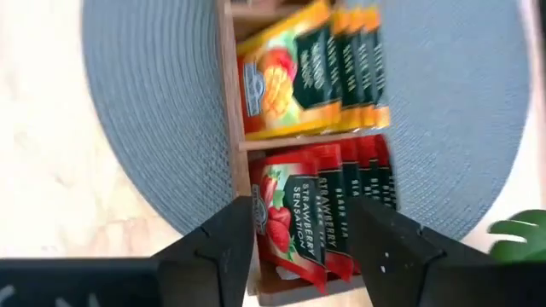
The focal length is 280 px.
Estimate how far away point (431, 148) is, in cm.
22.8
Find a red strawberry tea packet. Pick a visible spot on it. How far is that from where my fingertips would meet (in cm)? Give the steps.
Where the fingertips would meet: pixel (302, 203), depth ~ 10.9 cm
Red strawberry tea packet: pixel (327, 153), depth ~ 12.7 cm
Forward = object depth - fingertip depth = 12.7 - 10.9 = 1.8 cm
Right of the fingertips ~ 1.3 cm
Down from the fingertips ~ -2.0 cm
Distance = sqrt(forward**2 + right**2 + down**2) = sqrt(1.8**2 + 1.3**2 + (-2.0)**2) = 3.0 cm
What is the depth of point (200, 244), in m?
0.065
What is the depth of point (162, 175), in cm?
18.5
